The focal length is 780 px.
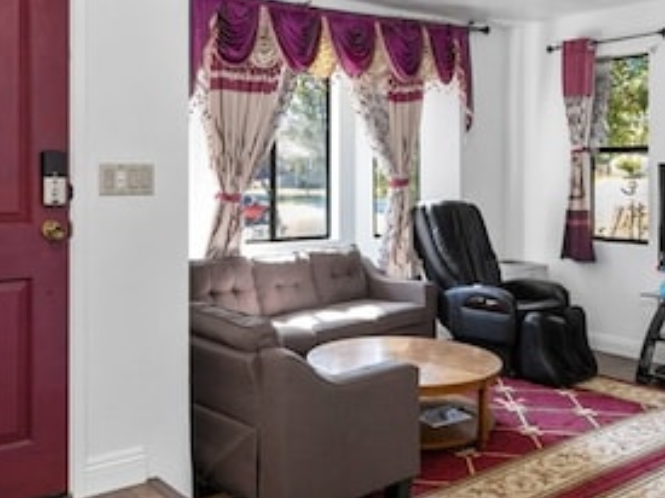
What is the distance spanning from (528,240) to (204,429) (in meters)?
3.99

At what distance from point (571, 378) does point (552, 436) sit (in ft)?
3.39

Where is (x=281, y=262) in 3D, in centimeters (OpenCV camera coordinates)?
(-33, 7, 503)

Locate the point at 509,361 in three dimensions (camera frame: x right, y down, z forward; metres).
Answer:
(1.13, 0.70, 5.12)

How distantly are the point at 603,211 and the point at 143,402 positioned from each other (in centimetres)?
427

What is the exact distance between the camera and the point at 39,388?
2.53 meters

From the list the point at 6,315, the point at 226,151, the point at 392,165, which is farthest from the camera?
the point at 392,165

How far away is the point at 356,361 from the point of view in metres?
3.88

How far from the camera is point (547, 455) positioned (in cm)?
381

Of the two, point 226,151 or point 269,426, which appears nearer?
point 269,426

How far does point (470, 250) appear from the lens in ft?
18.4

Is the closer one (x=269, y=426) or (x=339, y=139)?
(x=269, y=426)

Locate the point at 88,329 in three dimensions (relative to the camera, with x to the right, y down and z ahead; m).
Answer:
(-0.81, 0.26, 2.60)

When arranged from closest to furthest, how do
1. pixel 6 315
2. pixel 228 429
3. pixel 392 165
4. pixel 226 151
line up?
pixel 6 315 → pixel 228 429 → pixel 226 151 → pixel 392 165

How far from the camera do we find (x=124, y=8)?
2578 mm

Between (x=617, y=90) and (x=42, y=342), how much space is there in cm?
471

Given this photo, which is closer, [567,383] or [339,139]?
[567,383]

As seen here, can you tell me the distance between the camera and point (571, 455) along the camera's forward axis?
3.82 m

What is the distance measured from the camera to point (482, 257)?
563 centimetres

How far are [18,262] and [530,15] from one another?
4.73m

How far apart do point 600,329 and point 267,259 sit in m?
2.68

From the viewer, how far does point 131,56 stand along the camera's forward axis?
2608 millimetres

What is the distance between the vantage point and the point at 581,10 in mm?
5815
